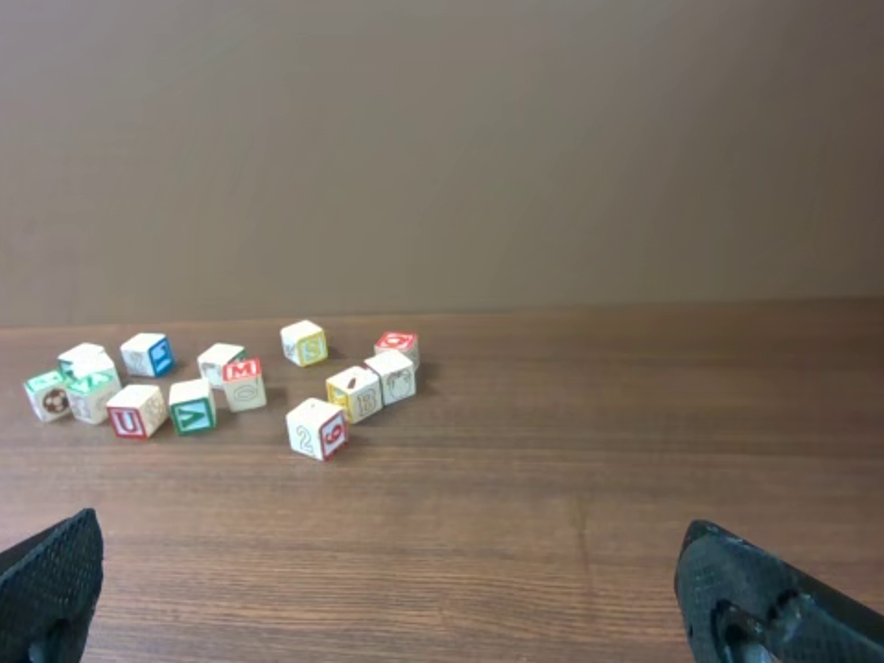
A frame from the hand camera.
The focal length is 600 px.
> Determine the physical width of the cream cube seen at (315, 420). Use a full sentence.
The true width of the cream cube seen at (315, 420) is 4.6 centimetres.
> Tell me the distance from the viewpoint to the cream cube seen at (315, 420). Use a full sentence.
From where the picture was taken, the cream cube seen at (315, 420) is about 41.5 centimetres away.
